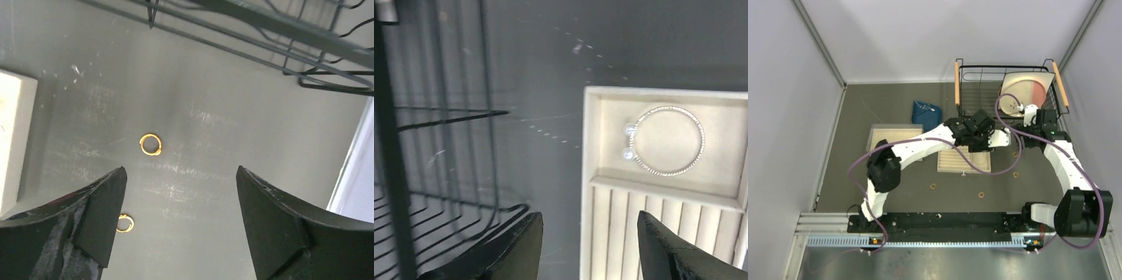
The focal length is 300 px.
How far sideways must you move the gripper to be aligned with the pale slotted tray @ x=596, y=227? 0.8 centimetres to the right.
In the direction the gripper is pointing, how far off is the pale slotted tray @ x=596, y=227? ~6.8 centimetres.
